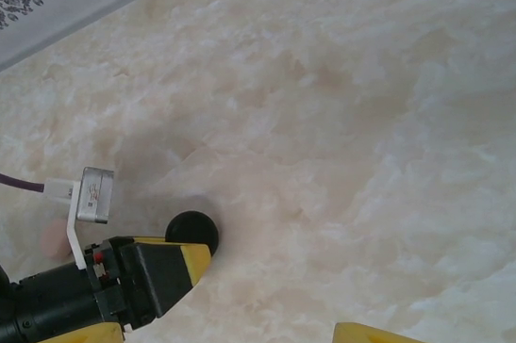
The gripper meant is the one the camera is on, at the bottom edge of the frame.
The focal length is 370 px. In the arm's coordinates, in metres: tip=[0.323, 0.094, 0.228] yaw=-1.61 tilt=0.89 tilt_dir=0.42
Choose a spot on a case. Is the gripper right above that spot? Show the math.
Case: at (192, 232)
Going straight down, the gripper lands at: (366, 329)
Error right in the picture ≈ -0.131 m
Error up in the picture ≈ 0.082 m
Picture right, in the arm's axes = (cos(yaw), sin(yaw)) = (cos(-1.61), sin(-1.61)) = (-0.039, -0.999)
Picture up, in the arm's axes = (-sin(yaw), cos(yaw)) = (0.999, -0.039)
Move = error right × picture right + error up × picture up = -0.131 × (-0.039, -0.999) + 0.082 × (0.999, -0.039) = (0.087, 0.128) m
Target = tip + move = (0.323, 0.094) + (0.087, 0.128) = (0.410, 0.222) m
Length of the move = √(0.087² + 0.128²) = 0.155 m
Lined up (within 0.02 m)? 0.155 ≥ 0.02, so no
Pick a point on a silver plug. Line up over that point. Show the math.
Silver plug: at (94, 196)
Going straight down, the gripper lands at: (366, 329)
Error right in the picture ≈ -0.166 m
Error up in the picture ≈ 0.096 m
Picture right, in the arm's axes = (cos(yaw), sin(yaw)) = (cos(-1.61), sin(-1.61)) = (-0.039, -0.999)
Picture up, in the arm's axes = (-sin(yaw), cos(yaw)) = (0.999, -0.039)
Move = error right × picture right + error up × picture up = -0.166 × (-0.039, -0.999) + 0.096 × (0.999, -0.039) = (0.102, 0.162) m
Target = tip + move = (0.323, 0.094) + (0.102, 0.162) = (0.425, 0.256) m
Length of the move = √(0.102² + 0.162²) = 0.191 m
Lined up to begin with (within 0.02 m)? 0.191 ≥ 0.02, so no
